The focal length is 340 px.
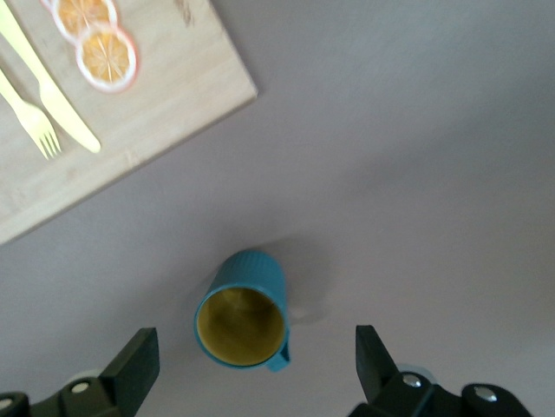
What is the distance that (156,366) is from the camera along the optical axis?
5.71 inches

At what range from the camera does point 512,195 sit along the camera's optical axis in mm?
352

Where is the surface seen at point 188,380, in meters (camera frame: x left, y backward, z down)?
(0.112, -0.409, 0.210)

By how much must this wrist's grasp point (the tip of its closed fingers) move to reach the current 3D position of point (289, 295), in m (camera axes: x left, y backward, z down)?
(-0.022, -0.219, 0.038)

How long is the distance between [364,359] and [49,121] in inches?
14.03

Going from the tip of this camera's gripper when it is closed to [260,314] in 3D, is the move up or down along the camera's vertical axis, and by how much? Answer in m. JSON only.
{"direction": "down", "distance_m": 0.055}

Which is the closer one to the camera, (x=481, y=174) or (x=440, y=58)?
(x=440, y=58)

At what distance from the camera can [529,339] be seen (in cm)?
38.5

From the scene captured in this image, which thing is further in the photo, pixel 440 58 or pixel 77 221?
pixel 77 221

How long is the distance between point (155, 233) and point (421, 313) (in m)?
0.314

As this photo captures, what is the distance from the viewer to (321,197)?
35.8cm

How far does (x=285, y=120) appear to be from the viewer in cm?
34.3

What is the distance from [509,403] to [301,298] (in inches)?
11.71

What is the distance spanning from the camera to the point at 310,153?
13.76 inches

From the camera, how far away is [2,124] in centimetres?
32.8

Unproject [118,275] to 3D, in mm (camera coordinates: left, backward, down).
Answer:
(185, -382, 75)

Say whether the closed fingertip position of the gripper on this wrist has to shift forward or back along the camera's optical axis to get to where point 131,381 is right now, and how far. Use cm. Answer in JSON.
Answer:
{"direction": "back", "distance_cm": 4.3}

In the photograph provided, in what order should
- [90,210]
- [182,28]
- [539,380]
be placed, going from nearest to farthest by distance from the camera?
1. [182,28]
2. [90,210]
3. [539,380]

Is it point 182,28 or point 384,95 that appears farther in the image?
point 384,95

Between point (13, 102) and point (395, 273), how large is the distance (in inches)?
16.81

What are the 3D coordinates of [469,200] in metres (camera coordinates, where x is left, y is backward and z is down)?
(-0.202, -0.355, -0.010)

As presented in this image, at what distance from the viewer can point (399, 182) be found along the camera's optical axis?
1.158ft

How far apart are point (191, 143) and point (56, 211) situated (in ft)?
0.530

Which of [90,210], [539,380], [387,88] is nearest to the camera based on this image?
[387,88]

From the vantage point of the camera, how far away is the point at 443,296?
378mm

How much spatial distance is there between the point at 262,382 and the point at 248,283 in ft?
0.645

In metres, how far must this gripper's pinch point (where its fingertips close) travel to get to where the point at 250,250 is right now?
0.209
